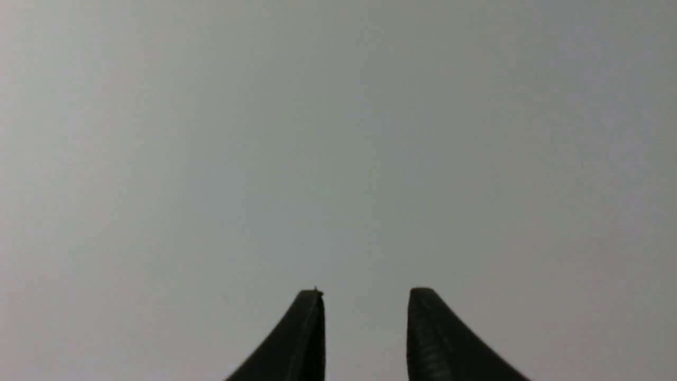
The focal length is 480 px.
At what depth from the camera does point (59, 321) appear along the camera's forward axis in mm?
415

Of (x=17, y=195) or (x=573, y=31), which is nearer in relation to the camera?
(x=573, y=31)

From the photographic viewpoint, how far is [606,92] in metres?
0.370

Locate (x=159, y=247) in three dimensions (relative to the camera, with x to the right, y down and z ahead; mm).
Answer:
(-158, 41, 402)

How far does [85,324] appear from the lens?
414mm

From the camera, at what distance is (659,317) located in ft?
1.272

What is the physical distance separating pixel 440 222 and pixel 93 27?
12.47 inches

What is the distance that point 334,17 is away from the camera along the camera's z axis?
0.371 meters

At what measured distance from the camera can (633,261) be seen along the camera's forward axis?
1.260 feet

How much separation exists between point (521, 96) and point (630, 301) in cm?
18.7

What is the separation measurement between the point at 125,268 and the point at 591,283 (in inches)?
15.11

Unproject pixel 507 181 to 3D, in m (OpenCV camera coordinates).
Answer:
(0.126, -0.014, 0.381)

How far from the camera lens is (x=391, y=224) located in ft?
1.278

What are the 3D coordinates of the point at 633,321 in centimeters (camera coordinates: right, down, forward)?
(23.0, 9.9, 38.9)

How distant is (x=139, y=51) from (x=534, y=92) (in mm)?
311

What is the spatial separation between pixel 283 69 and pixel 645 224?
31.0 cm

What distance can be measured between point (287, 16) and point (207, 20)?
6.3cm

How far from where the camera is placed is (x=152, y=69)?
38.3cm

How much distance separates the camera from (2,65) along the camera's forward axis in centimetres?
38.7
